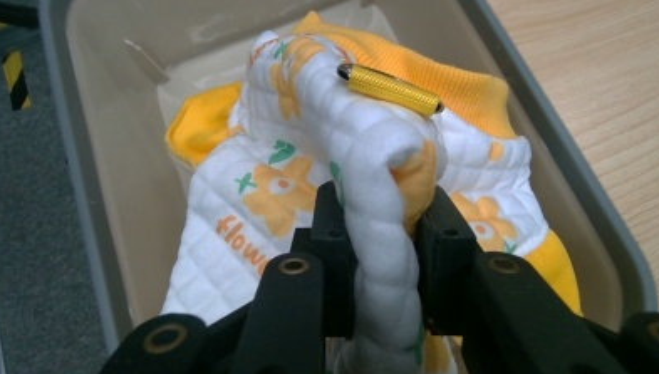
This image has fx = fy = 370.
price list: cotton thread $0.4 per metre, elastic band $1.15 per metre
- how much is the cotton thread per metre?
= $0.4 per metre
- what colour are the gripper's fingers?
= the gripper's fingers are black.
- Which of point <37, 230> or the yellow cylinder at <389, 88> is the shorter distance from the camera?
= yellow cylinder at <389, 88>
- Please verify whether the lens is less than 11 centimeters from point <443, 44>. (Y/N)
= N
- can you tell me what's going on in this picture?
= a black gripper is pinching a quilted white cloth item with a flower print and yellow-orange trim, inside a plastic bin with a small shiny yellow cylinder resting on the cloth.
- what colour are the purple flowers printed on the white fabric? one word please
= orange
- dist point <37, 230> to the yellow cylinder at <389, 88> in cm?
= 107.1
